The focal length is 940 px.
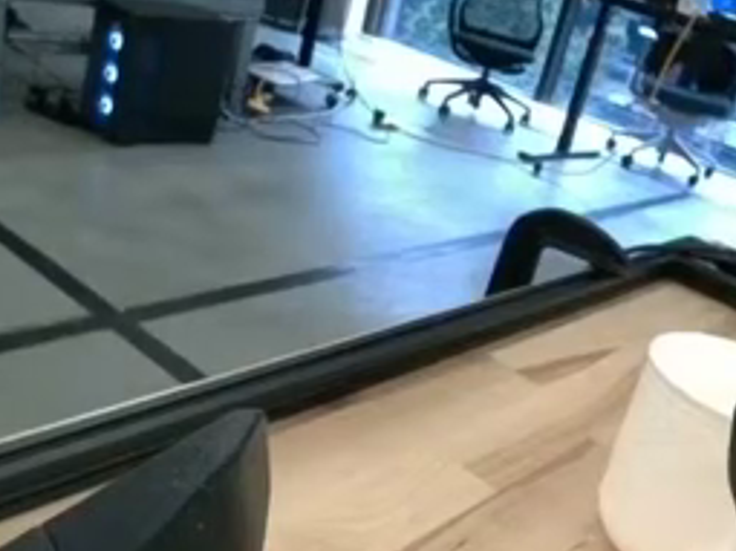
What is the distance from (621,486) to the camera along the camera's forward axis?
1.306 feet

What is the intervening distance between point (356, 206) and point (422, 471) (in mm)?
3037

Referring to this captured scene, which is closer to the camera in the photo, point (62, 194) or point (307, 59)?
point (62, 194)

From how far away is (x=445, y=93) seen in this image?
5.36 metres

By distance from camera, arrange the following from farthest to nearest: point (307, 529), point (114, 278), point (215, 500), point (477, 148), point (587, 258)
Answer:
point (477, 148)
point (114, 278)
point (587, 258)
point (307, 529)
point (215, 500)

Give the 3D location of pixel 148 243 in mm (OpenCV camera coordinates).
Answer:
(-630, -91, 2731)

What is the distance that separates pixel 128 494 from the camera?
8.2 centimetres

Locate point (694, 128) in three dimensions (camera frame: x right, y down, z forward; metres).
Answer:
(1.733, -0.781, 4.890)

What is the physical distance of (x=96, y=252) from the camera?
2.62 m

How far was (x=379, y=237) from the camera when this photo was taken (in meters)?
3.21

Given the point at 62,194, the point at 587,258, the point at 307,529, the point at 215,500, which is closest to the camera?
the point at 215,500

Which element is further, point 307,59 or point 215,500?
point 307,59

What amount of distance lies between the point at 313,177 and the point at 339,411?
3247 mm

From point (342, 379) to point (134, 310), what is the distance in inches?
76.44

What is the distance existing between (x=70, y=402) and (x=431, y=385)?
1.57 metres

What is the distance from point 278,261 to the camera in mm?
2827

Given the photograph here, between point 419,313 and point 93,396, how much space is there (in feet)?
3.43

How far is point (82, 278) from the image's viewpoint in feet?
8.04

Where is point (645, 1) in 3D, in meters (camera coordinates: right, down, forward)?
(1.352, -1.336, 4.500)

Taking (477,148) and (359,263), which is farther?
(477,148)

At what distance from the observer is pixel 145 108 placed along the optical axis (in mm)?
3438

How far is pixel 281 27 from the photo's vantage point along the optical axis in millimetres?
4839

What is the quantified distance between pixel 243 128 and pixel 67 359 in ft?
7.15
